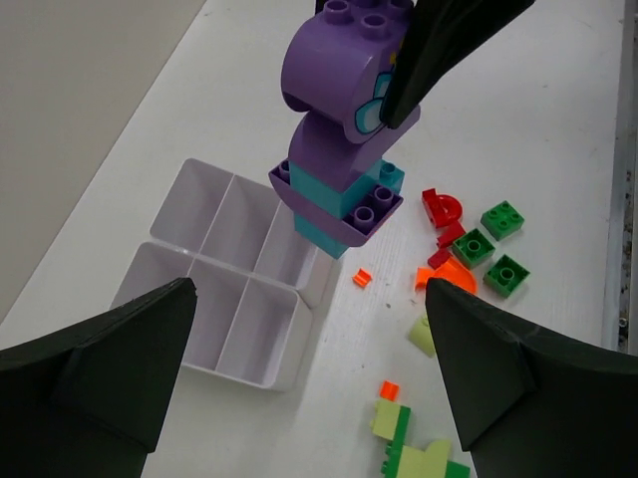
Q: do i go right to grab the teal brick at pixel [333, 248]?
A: Yes
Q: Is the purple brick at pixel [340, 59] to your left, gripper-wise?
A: No
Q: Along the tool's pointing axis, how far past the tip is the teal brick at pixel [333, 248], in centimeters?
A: 5.2 centimeters in the pointing direction.
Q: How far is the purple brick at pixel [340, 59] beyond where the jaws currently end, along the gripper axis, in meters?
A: Around 0.051 meters forward.
